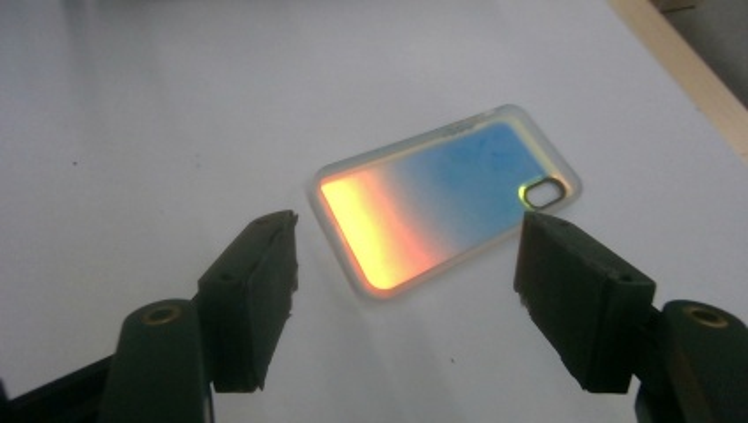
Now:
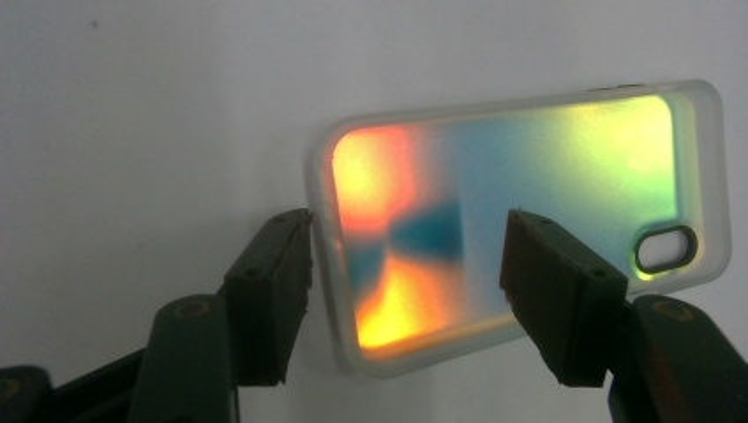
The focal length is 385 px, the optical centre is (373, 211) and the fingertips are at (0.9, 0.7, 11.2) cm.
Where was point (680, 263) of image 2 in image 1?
[559, 197]
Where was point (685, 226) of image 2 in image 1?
[550, 177]
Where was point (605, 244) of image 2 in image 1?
[507, 200]
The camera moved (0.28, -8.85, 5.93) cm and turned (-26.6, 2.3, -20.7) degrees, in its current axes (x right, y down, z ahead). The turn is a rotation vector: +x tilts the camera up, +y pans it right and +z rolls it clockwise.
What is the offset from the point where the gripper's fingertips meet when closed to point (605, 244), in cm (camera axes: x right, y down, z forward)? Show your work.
In image 1: (507, 200)
Lens distortion: small
Corrected for the turn = (507, 200) rotated by (26.6, -2.3, 20.7) degrees = (531, 64)
Shift in y = 64 − 244 = -180 px
Pixels from centre = 64 − 211 = -147 px
Depth = (focal length × move down − pixels from centre × move ahead) / shift = (385 × (-8.85) − (-147) × 5.93) / (-180) = (-3407.25 − (-871.71)) / (-180) = -2535.54 / (-180) = 14.1 cm
Right of the camera = (x − centre x) × depth / focal length = (605 − 373) × 14.1 / 385 = 8.5 cm
Down from the camera = (y − centre y) × depth / focal length = (244 − 211) × 14.1 / 385 = 1.2 cm
Offset = (right, down, depth) − fingertips = (8.5, 1.2, 14.1) − (0.9, 0.7, 11.2) = (7.6, 0.5, 2.9) cm
Between the fingers? no
